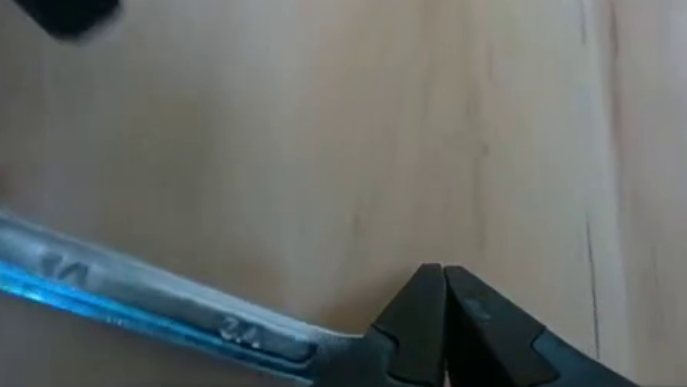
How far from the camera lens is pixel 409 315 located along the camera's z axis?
0.257 feet

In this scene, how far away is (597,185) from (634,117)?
26 millimetres

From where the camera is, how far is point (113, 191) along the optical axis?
8.9 centimetres

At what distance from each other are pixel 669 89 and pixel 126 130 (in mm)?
140

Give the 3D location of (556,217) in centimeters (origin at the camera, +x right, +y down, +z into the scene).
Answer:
(5.1, 0.6, 11.4)

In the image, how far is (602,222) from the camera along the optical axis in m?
0.117

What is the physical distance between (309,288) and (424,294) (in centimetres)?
2.2

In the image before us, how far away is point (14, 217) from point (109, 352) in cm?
2.6

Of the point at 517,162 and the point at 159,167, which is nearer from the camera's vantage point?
the point at 159,167

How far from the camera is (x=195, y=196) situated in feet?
0.304

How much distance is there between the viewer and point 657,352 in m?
0.113

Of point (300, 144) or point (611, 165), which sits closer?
point (300, 144)

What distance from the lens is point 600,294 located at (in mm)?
112

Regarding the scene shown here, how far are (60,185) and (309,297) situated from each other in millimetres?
46

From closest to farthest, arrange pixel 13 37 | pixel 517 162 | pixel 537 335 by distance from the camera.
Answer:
pixel 537 335, pixel 13 37, pixel 517 162

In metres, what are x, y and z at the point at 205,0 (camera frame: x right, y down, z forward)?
(-0.027, -0.038, 0.102)

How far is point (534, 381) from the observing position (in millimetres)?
57

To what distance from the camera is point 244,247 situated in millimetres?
93

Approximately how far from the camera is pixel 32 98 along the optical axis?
0.089 m

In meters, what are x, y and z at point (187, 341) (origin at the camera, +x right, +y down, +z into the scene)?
(-0.027, 0.026, 0.088)

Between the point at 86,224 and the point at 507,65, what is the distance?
0.318 feet

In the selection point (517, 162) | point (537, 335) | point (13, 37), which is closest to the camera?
point (537, 335)

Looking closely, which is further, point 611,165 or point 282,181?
point 611,165
